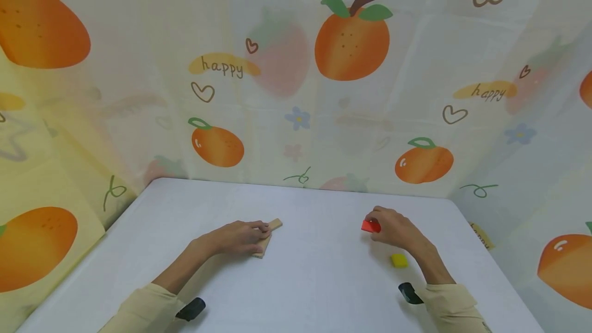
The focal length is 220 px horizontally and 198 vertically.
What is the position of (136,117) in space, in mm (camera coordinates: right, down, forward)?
(-424, -139, 572)

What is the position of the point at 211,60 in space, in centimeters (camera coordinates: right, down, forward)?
(-19.5, -25.5, 48.3)

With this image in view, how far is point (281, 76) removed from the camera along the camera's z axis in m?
0.497

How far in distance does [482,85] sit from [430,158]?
23.1 centimetres

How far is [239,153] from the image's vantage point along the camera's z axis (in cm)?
67.2

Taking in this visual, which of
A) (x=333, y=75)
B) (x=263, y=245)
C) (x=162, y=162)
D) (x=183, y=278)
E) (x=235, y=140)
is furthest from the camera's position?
(x=162, y=162)

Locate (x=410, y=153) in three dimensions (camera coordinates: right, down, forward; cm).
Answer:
(31.4, -4.1, 64.8)

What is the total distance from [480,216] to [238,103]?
868 mm

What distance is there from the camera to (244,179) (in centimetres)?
74.8

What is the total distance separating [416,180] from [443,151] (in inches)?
5.07

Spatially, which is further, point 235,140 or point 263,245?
point 235,140

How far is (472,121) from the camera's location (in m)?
0.559

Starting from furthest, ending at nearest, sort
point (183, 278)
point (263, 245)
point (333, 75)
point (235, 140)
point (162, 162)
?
point (162, 162) → point (235, 140) → point (263, 245) → point (333, 75) → point (183, 278)

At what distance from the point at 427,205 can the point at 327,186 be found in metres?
0.331

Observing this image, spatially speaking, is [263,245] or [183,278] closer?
[183,278]

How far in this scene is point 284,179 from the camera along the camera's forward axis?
0.722 m

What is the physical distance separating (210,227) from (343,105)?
1.596 feet

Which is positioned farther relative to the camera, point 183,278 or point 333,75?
point 333,75

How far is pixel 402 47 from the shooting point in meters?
0.460

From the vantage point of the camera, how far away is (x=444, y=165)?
2.106 ft

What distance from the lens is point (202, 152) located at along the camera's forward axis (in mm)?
684

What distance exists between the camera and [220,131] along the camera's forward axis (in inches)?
24.33

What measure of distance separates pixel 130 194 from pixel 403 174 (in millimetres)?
829
